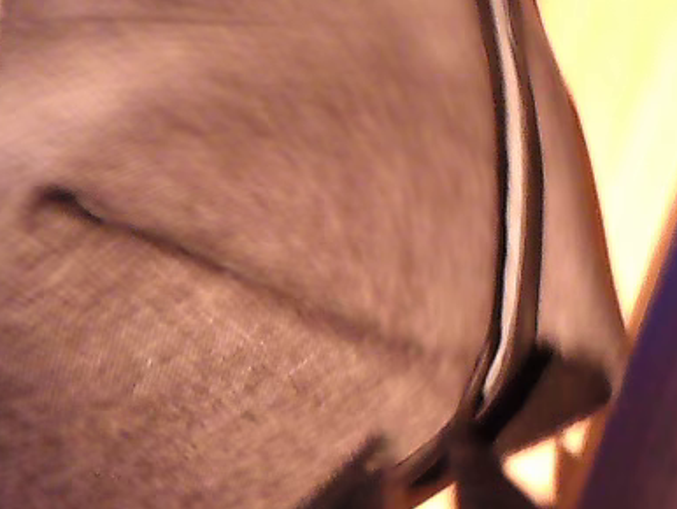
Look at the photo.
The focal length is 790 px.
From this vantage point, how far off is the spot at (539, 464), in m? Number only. 0.295
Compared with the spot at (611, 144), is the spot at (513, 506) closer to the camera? yes
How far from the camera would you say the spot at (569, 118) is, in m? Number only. 0.329
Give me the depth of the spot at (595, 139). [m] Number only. 0.326
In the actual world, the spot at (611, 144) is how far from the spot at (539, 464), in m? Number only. 0.133
